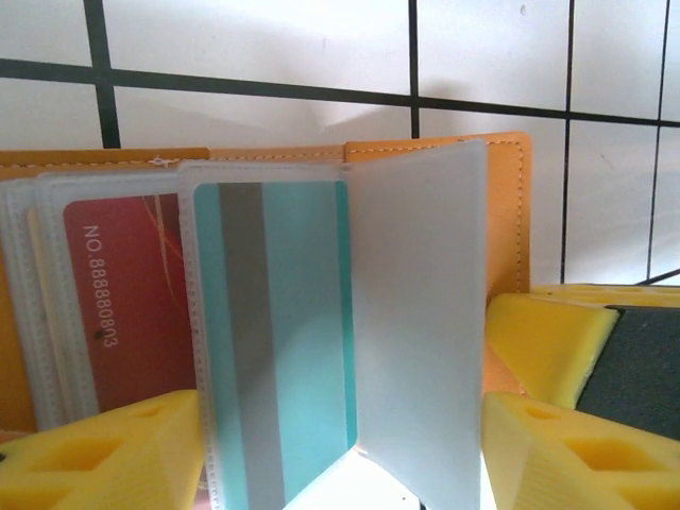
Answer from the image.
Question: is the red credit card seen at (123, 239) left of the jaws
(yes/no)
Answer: yes

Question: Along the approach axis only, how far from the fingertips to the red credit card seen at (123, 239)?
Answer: approx. 1.7 centimeters

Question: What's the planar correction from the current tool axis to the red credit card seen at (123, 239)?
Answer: left by 5.0 centimeters, up by 3.4 centimeters

